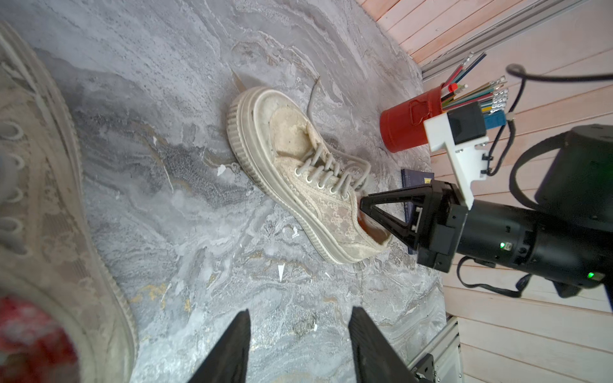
the shoe seen at column 284, row 154 approach depth from the fingertips (inches) = 6
the shoe seen at column 284, row 154 left-right relation to gripper = left
gripper tip distance to the beige sneaker seen at column 54, row 272 (inches) = 5
